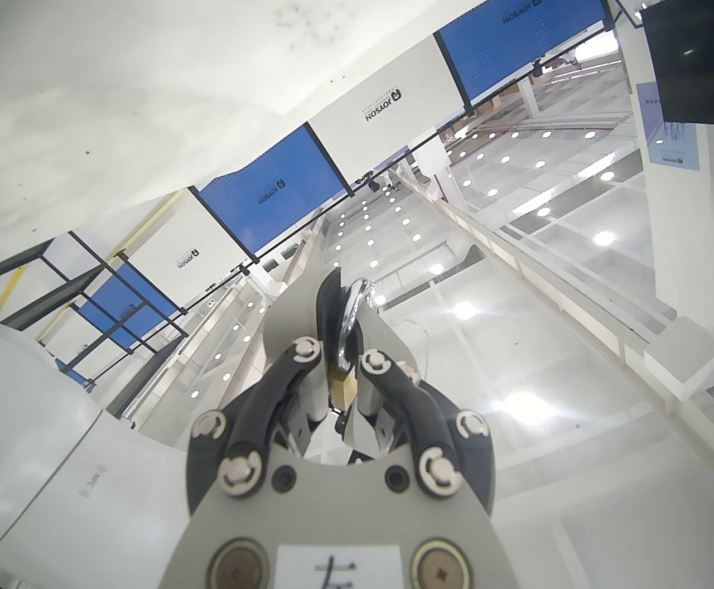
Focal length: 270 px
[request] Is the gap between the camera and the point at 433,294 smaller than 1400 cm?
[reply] yes
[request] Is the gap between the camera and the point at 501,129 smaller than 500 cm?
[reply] no
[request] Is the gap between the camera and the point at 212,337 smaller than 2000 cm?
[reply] yes
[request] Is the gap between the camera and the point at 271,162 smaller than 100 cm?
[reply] no
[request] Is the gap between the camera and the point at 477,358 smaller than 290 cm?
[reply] no
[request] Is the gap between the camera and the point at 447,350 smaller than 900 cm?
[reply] yes
